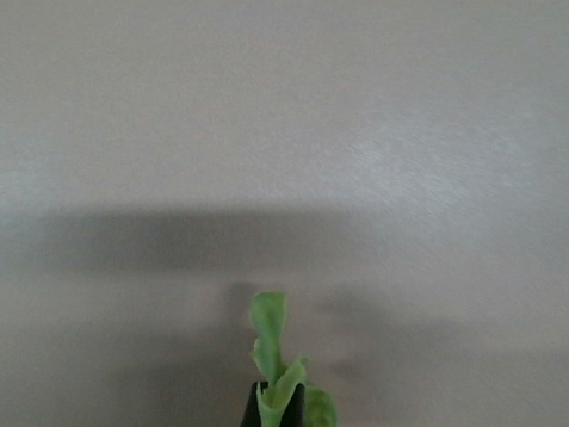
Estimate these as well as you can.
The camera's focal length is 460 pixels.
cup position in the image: Not in frame.
the spot at (424, 122) farther than the leaf at (273, 369) by: 3.2 centimetres.
